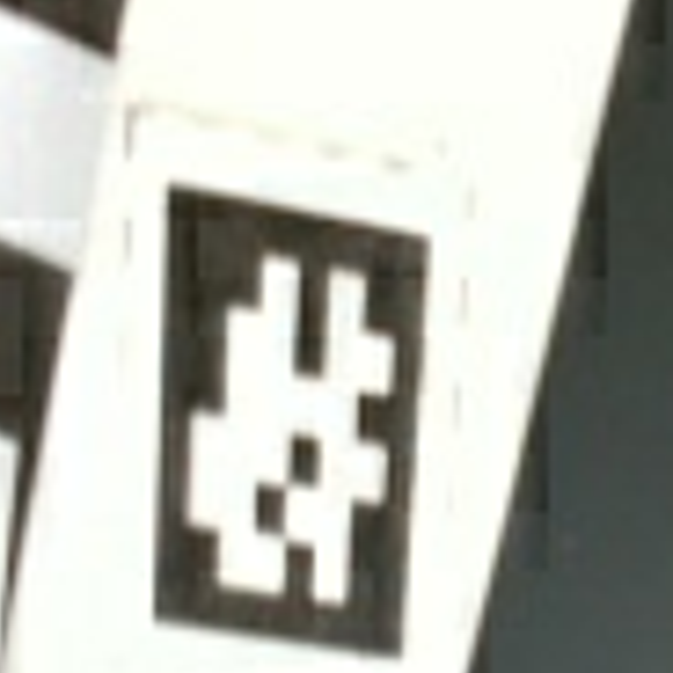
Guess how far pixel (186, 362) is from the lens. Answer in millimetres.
Roughly 91 millimetres from the viewpoint.

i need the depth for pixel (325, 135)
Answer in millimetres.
It's 89 millimetres away.

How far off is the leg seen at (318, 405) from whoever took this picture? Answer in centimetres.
9.1 centimetres or so.

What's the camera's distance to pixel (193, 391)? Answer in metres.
That's 0.092 metres.

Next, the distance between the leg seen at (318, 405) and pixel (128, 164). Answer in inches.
Somewhere around 0.7 inches.

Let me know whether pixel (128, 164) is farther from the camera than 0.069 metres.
yes

